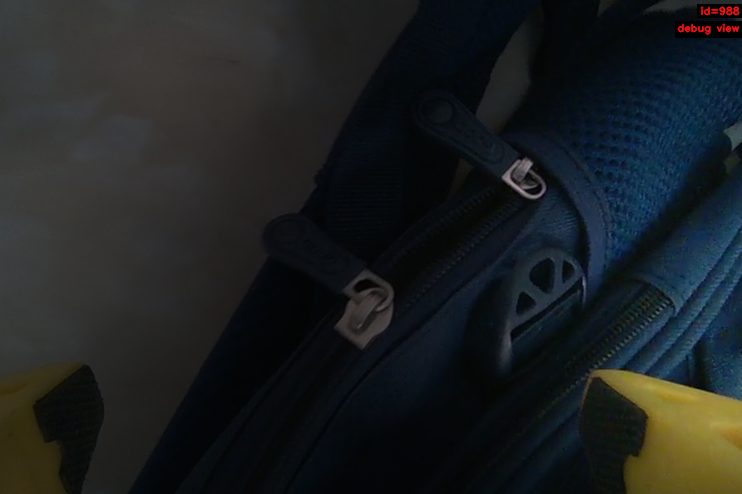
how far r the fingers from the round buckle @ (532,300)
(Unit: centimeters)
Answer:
5.2
